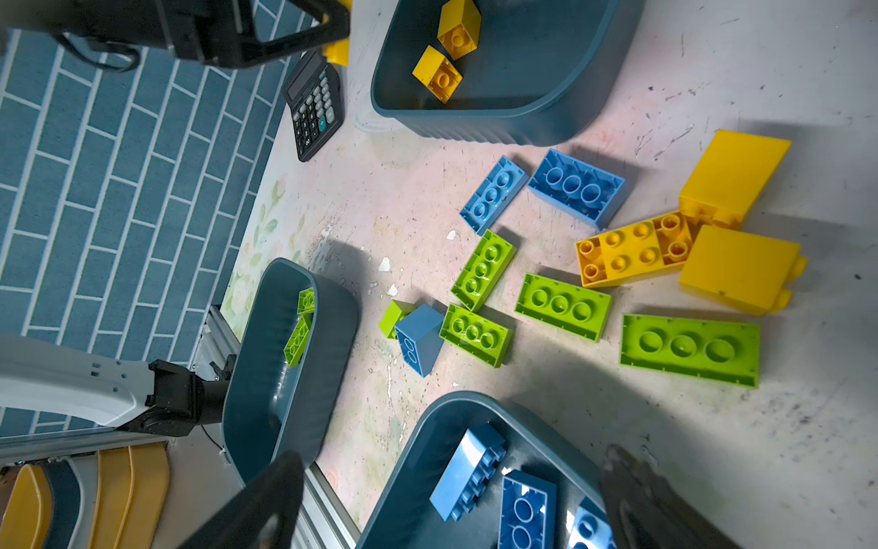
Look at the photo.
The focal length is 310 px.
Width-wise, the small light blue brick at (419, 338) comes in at 6 cm.
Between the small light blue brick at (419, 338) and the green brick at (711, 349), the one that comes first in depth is the green brick.
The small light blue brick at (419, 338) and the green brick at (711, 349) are 20 cm apart.
